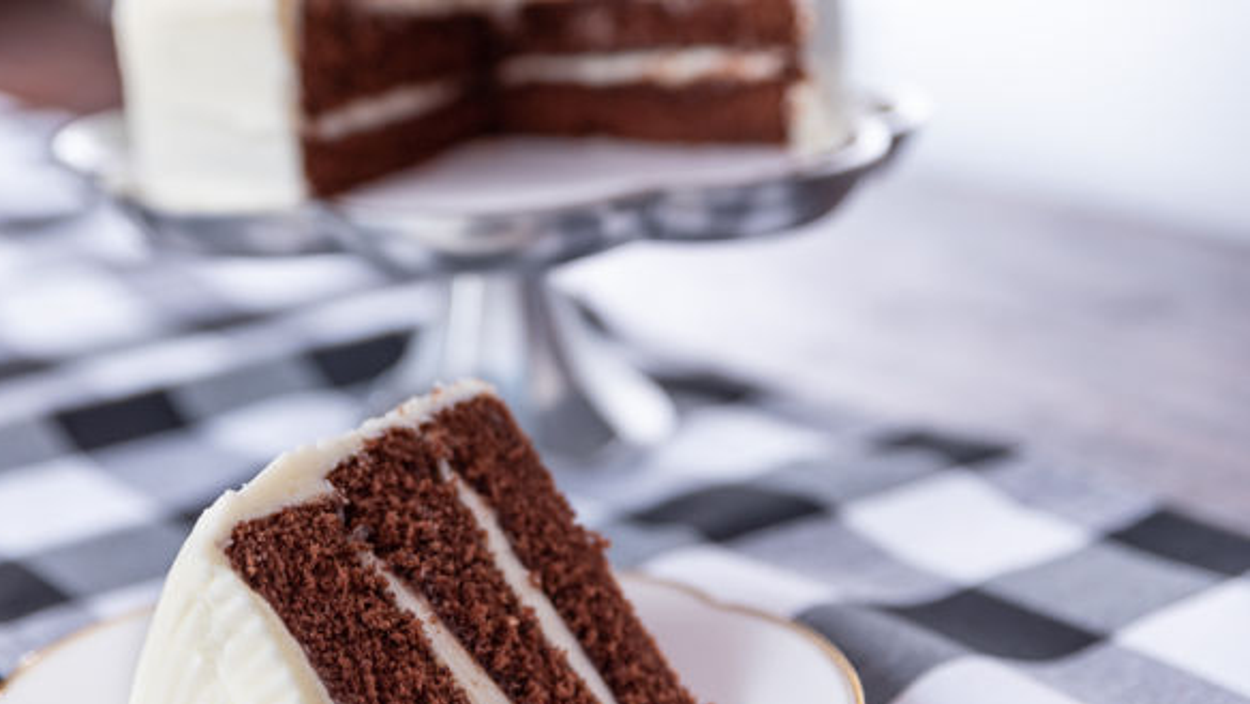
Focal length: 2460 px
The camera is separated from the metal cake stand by 78.3 cm.
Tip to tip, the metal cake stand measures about 28.1 cm.
